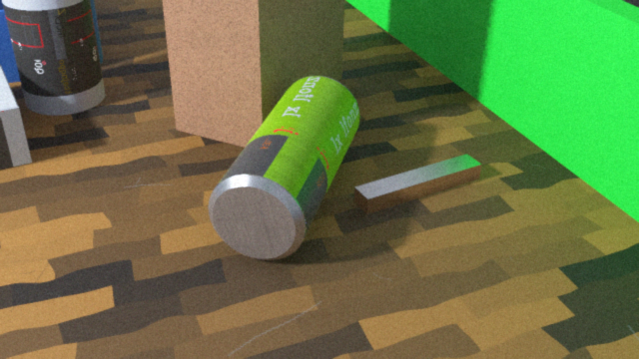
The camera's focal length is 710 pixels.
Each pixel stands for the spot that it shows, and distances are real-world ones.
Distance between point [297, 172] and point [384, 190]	74 millimetres
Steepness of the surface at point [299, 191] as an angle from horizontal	53 deg
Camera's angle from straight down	58 deg
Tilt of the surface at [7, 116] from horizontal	90 deg
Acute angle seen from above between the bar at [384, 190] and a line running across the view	29 deg
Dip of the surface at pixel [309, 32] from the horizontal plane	90 deg
